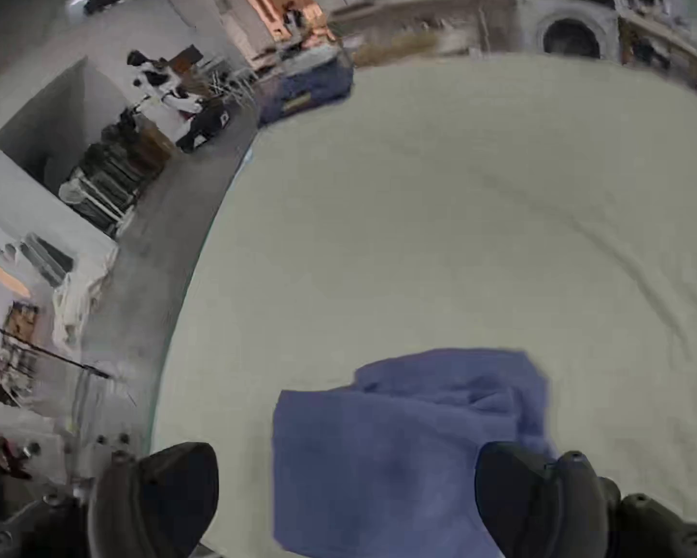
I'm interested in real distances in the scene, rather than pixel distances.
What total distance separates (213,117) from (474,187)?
3.322 meters

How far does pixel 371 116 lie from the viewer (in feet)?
1.678

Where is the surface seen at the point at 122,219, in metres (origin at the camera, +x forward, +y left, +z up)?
(2.721, 2.863, 0.875)

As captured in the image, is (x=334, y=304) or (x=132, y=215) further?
(x=132, y=215)

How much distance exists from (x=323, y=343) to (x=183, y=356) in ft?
0.779

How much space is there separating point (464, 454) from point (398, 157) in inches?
16.02

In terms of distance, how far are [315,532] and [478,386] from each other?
20.4 cm

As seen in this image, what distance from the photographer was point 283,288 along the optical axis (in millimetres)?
352

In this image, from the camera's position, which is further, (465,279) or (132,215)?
(132,215)

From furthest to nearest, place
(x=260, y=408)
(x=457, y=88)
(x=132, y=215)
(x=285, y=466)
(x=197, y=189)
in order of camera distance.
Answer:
(x=132, y=215), (x=197, y=189), (x=457, y=88), (x=260, y=408), (x=285, y=466)

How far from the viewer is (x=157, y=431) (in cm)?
30.7

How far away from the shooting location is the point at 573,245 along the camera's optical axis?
0.248 metres

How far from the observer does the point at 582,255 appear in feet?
0.783

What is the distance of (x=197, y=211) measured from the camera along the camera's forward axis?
189.1 centimetres

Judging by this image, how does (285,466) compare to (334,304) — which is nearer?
(285,466)

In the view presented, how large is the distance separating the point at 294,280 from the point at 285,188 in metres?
0.205

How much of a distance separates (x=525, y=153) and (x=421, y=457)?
42.3 cm

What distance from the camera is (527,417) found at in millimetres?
184

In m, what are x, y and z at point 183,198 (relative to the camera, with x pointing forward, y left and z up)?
(2.181, 1.495, 0.778)

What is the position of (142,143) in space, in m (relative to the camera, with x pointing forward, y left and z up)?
(3.031, 2.977, 2.124)

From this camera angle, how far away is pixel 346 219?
0.377 meters

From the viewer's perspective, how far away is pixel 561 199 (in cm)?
28.0

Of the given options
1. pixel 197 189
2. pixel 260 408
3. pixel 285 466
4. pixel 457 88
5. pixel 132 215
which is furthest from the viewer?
pixel 132 215
